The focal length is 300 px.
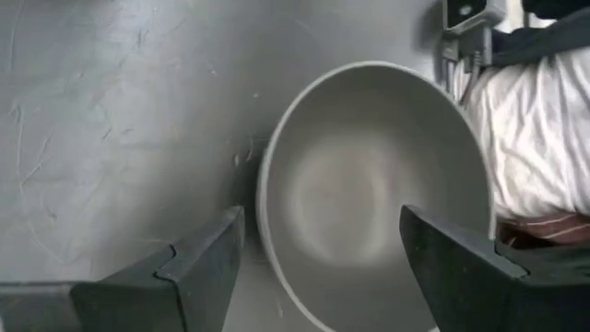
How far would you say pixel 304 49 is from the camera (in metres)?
0.242

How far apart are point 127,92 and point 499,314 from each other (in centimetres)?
20.9

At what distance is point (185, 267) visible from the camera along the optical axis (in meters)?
0.062

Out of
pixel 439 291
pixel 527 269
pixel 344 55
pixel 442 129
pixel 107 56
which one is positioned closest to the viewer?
pixel 527 269

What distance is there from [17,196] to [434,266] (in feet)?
0.673

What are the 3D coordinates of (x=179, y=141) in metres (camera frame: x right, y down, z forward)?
(-0.078, -0.018, 0.196)

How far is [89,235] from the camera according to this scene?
0.562 feet

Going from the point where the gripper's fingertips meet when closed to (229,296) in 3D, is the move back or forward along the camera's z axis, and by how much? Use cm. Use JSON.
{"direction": "back", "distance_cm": 2.0}

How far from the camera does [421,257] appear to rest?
0.091m

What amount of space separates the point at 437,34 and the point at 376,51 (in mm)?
86

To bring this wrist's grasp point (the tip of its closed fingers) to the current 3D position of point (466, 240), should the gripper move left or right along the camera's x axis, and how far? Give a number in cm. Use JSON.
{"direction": "right", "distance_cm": 3.4}

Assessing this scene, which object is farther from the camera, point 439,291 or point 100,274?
point 100,274

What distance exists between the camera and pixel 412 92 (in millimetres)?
196

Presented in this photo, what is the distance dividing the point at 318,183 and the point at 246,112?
0.256 ft

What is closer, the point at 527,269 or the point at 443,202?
the point at 527,269

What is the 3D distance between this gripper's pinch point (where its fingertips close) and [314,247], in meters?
0.125

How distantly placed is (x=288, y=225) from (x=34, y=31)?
7.59 inches

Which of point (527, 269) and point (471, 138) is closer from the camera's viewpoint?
point (527, 269)

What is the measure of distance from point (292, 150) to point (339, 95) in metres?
0.050

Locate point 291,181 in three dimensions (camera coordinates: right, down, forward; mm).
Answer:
(-4, 9, 224)

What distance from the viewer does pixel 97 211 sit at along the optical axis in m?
0.174

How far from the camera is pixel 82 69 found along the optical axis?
6.96 inches

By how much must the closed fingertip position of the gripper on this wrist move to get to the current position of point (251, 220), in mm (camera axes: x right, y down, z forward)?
(-43, 18, 102)

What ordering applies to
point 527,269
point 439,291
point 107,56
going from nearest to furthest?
point 527,269 < point 439,291 < point 107,56

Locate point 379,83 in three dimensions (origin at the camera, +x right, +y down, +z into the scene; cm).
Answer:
(5.3, -5.5, 19.3)

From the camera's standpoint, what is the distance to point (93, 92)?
0.178 meters

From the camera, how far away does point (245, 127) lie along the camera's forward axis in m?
0.216
